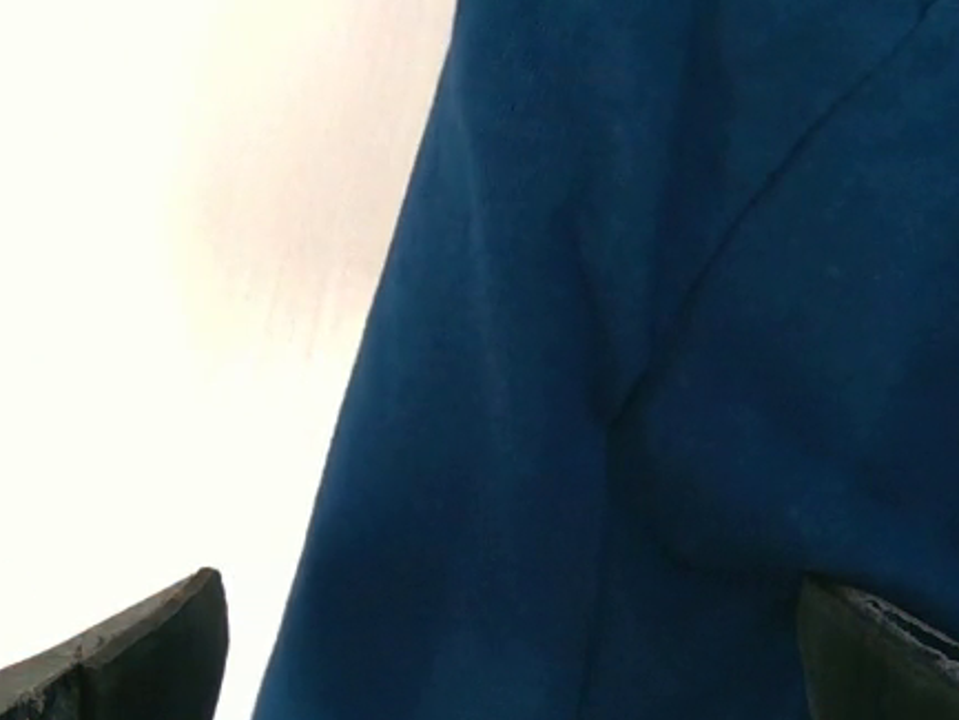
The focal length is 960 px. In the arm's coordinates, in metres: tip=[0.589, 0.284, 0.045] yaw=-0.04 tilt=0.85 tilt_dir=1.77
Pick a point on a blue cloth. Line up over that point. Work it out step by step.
Blue cloth: at (838, 311)
Going straight down, the gripper lands at: (511, 594)
Gap right in the picture ≈ 0.047 m
Gap up in the picture ≈ 0.043 m
Picture right, in the arm's axes = (cos(yaw), sin(yaw)) = (cos(-0.04), sin(-0.04)) = (0.999, -0.040)
Picture up, in the arm's axes = (-sin(yaw), cos(yaw)) = (0.040, 0.999)
Move = gap right × picture right + gap up × picture up = 0.047 × (0.999, -0.040) + 0.043 × (0.040, 0.999) = (0.049, 0.041) m
Goal = tip + move = (0.589, 0.284) + (0.049, 0.041) = (0.638, 0.325) m
Distance to move = √(0.049² + 0.041²) = 0.064 m
Lined up to begin with (within 0.02 m)? 0.064 ≥ 0.02, so no
